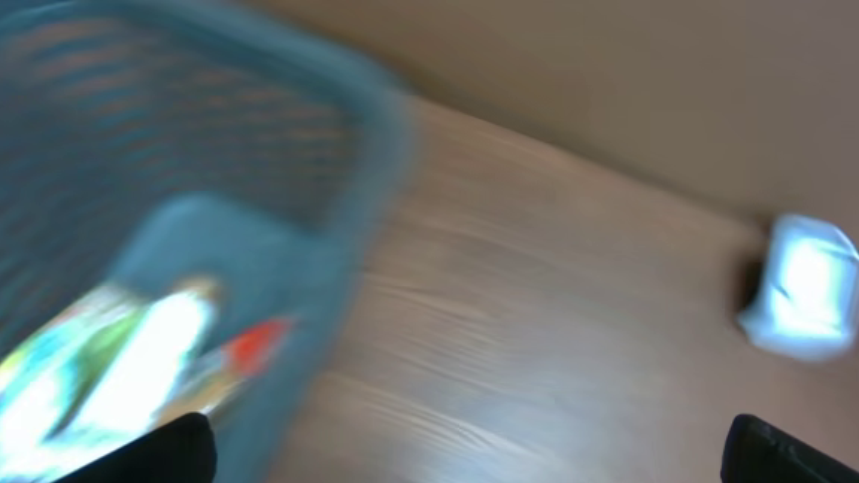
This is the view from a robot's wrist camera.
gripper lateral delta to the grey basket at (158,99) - left 25cm
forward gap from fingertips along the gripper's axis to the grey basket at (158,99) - 35cm
